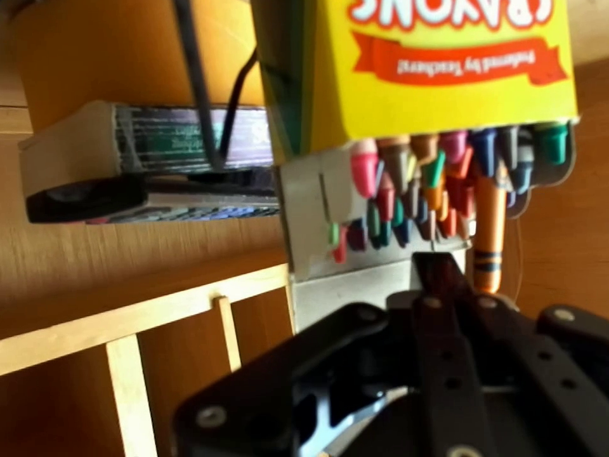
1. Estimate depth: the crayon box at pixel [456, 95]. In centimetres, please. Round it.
Looks like 11 cm.
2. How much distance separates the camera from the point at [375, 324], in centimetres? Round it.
11 cm from the camera.
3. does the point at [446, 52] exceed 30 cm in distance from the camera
No
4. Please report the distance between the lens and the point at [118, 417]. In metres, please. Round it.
The point at [118, 417] sits about 0.28 m away.
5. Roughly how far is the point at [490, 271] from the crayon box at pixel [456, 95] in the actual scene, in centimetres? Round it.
Estimated: 6 cm.
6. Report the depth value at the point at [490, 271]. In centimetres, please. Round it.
14 cm.
